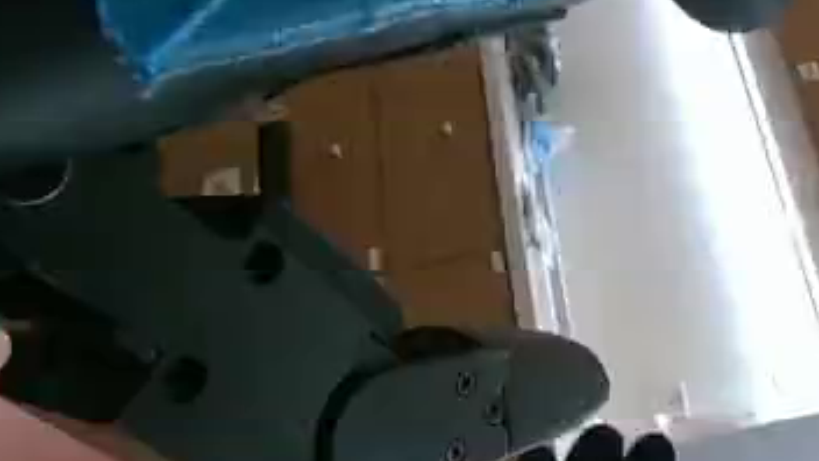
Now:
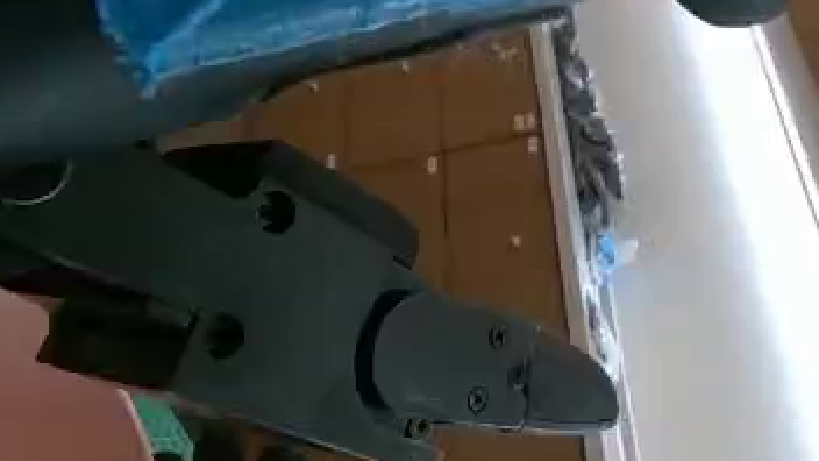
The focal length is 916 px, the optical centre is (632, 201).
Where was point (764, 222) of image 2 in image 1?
[700, 110]
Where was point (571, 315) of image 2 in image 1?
[504, 205]
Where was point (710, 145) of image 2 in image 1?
[647, 31]
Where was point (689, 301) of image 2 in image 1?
[625, 190]
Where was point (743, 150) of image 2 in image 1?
[680, 36]
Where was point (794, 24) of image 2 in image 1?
out of view
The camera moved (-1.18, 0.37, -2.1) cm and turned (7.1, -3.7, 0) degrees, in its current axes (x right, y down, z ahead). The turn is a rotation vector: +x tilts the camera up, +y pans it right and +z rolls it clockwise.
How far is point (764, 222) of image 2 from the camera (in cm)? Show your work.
Same point in image 1: (700, 110)
Lens distortion: small
With the camera's turn undone = (700, 110) rotated by (-7.1, 3.7, 0) degrees = (759, 224)
Shift in x = 759 - 764 = -5 px, too small to triangulate
Depth ≈ 209.1 cm
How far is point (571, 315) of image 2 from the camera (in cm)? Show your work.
Same point in image 1: (504, 205)
Lens distortion: small
With the camera's turn undone = (504, 205) rotated by (-7.1, 3.7, 0) degrees = (563, 319)
Shift in x = 563 - 571 = -8 px, too small to triangulate
Depth ≈ 184.2 cm
